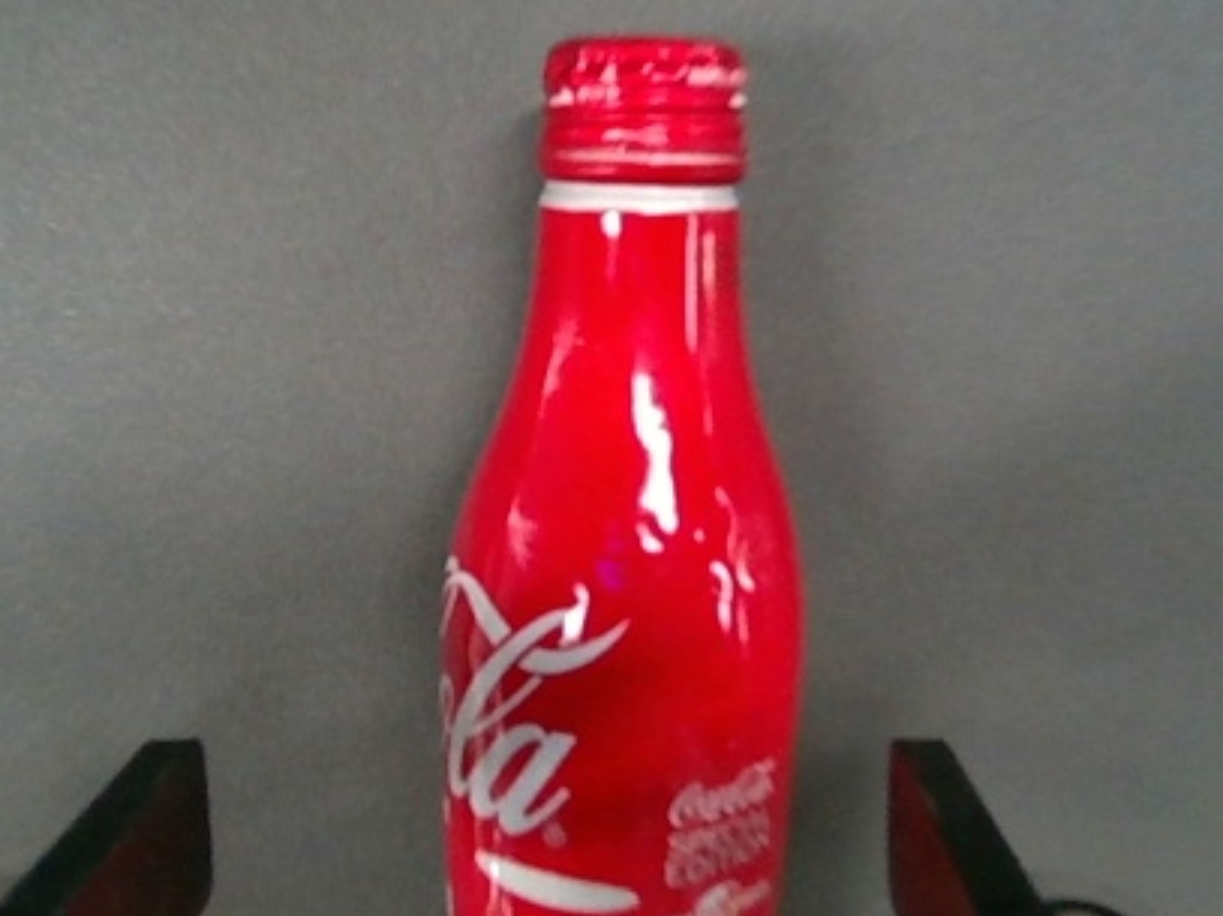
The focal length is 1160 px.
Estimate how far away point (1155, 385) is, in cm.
18.8
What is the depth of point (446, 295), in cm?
18.4
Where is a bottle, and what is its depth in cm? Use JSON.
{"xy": [623, 638], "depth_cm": 14.2}
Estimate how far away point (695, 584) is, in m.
0.14
